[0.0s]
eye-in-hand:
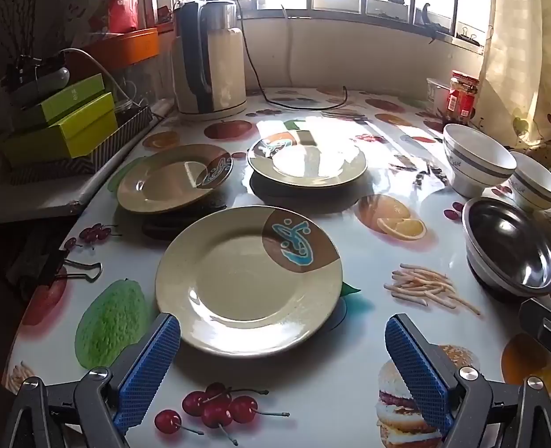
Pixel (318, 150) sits 35.9 cm from the camera.
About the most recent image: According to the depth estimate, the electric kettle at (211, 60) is 41.6 cm from the camera.
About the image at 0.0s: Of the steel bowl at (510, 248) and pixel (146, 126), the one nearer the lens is the steel bowl at (510, 248).
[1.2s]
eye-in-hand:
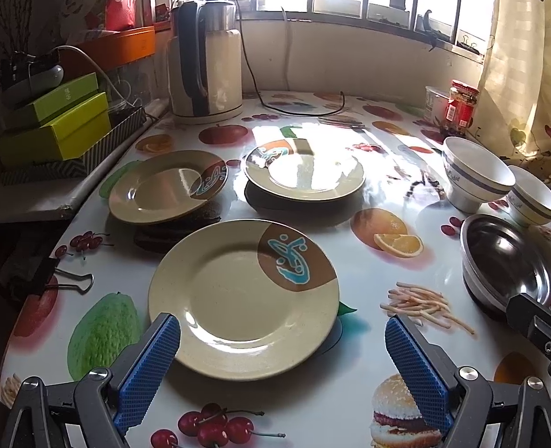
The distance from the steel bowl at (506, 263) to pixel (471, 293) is 7.5 cm.
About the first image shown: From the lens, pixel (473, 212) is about 22.4 cm away.
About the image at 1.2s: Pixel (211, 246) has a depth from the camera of 24.0 cm.
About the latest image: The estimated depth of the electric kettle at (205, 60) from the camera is 39.9 cm.
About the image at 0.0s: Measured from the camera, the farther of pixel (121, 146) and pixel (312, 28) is pixel (312, 28).
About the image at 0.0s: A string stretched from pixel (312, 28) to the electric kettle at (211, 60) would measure 33.4 cm.
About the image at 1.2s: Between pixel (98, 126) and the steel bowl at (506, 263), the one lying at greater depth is pixel (98, 126).
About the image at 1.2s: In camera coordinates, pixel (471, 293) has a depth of 20.7 cm.
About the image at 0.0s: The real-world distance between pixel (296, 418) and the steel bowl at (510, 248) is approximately 28.3 cm.
